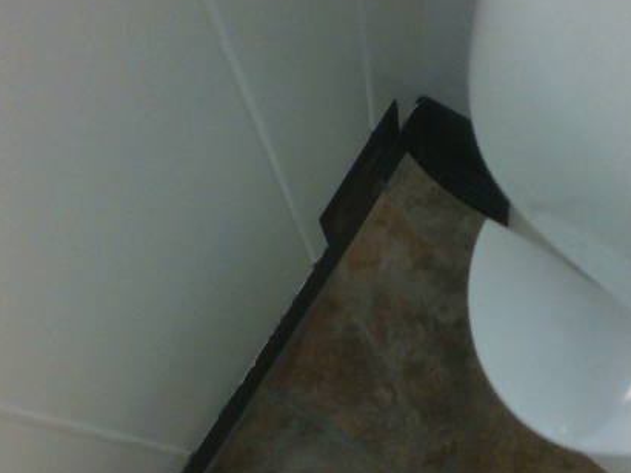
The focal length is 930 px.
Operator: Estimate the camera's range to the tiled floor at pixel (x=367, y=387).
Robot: 90.3 centimetres
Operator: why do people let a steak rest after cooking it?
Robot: resting helps the meat hold on to its juices when you cut it.
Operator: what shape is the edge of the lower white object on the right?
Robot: rounded, like a curve
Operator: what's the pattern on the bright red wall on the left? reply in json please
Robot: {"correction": "the wall on the left isn't bright red, it's a pale whitish colour", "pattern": "plain with light straight lines"}
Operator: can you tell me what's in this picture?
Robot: it's a dim view of a corner where a pale wall with straight lines meets a mottled floor along a dark strip, with smooth white rounded objects on the right.
